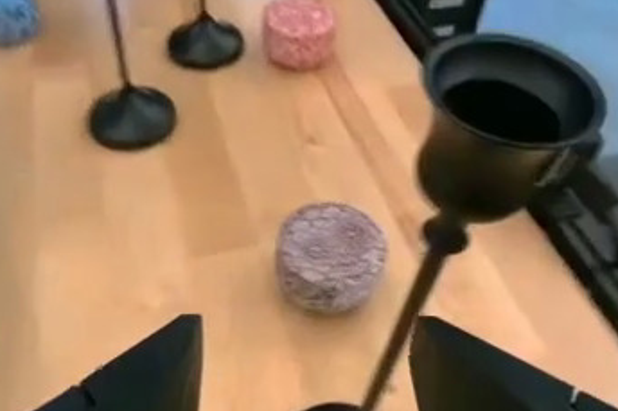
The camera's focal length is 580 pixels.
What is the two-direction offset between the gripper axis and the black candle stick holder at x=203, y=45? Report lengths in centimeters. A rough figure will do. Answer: 5 to the left, 4 up
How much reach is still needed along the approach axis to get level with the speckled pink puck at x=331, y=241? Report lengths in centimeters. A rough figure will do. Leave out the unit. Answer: 22
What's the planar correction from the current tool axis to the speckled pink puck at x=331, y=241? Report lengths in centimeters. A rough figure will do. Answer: 4 to the right, 6 down
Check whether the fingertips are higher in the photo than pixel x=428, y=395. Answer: yes
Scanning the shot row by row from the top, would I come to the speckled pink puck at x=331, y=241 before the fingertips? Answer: yes
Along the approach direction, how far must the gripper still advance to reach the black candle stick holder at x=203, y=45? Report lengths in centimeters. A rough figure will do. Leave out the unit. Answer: 43
